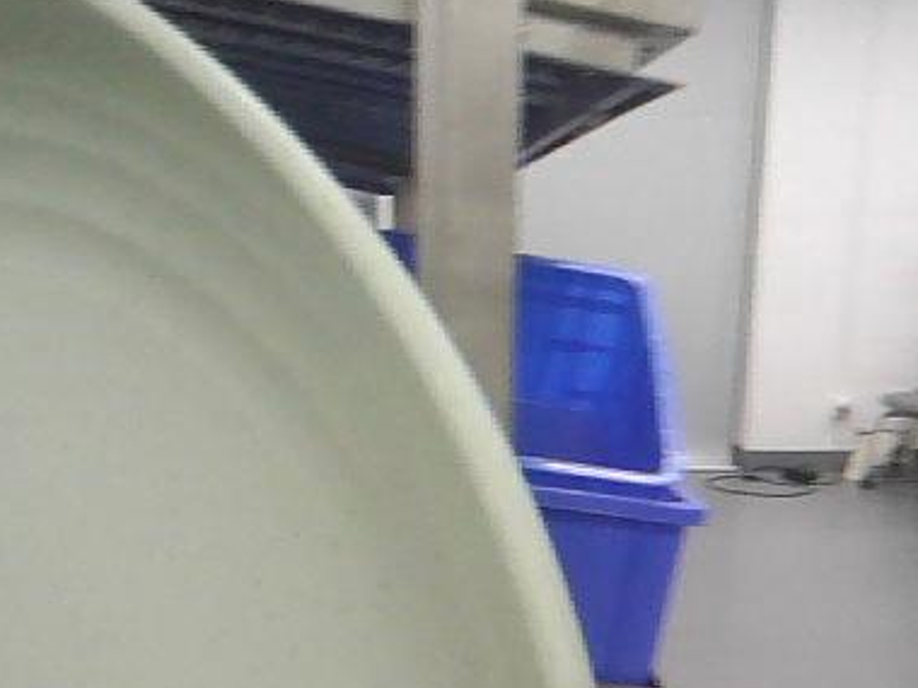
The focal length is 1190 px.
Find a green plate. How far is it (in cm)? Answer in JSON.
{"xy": [126, 624], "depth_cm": 14.7}
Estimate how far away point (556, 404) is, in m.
1.161
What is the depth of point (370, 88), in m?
1.183
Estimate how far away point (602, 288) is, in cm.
109.9
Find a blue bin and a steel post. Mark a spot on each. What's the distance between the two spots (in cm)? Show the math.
Blue bin: at (597, 515), depth: about 86.9 cm
Steel post: at (469, 189), depth: about 74.2 cm
Offset in the image plane: about 22.0 cm
Depth offset = 86.9 - 74.2 = 12.7 cm
Total distance = sqrt(offset in the image plane^2 + depth offset^2) = sqrt(22.0^2 + 12.7^2) = 25.4 cm
